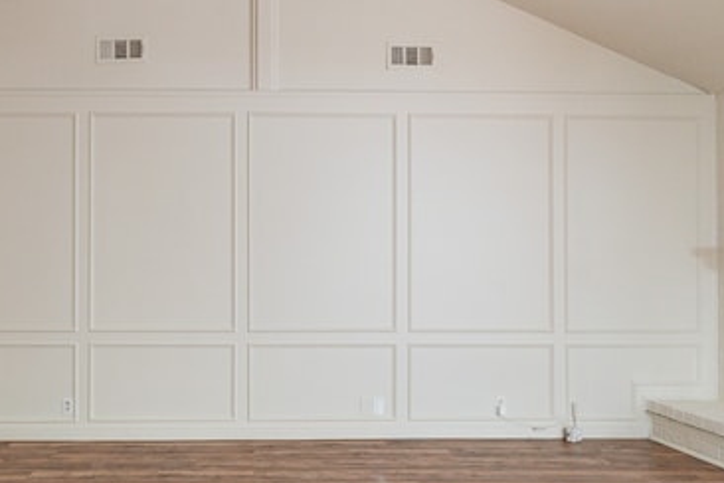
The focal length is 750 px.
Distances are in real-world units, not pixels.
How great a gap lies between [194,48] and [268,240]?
139cm

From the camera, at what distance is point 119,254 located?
4.88 m

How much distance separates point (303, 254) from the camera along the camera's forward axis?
5079mm

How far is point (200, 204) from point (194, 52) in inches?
40.7

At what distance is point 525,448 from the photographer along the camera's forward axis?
4968 millimetres

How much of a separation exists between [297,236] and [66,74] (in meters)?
1.92

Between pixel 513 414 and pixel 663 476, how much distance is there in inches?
43.1

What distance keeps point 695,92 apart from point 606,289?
150 cm

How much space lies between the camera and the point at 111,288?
487 cm

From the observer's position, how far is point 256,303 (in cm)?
502

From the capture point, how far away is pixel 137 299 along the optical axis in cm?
489

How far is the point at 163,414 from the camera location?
490cm

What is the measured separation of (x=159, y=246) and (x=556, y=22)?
3.10 metres

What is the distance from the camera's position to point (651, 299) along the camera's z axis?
541 centimetres

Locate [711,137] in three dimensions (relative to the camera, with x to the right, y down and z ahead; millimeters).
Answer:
(2376, -709, 5512)

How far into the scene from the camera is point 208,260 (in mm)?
4973

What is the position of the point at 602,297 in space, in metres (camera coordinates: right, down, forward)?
(1.63, 0.39, 5.36)

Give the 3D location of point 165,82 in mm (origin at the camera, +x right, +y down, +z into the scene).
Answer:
(-1336, -1078, 4957)
